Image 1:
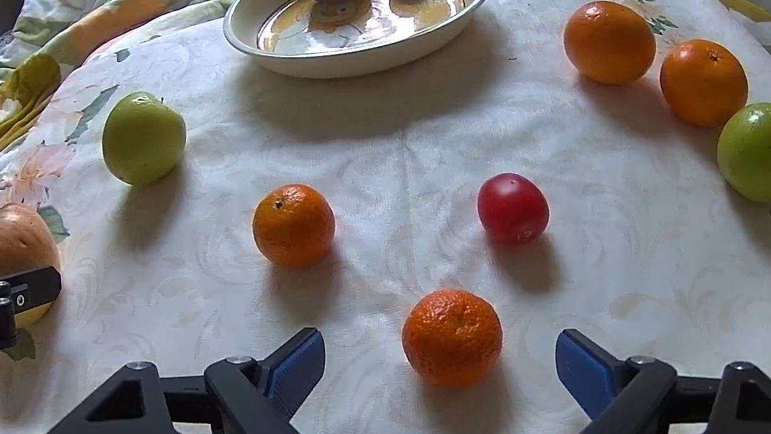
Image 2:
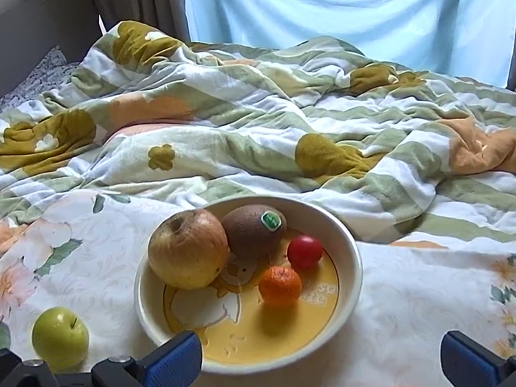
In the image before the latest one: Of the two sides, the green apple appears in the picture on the left.
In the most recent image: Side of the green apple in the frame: left.
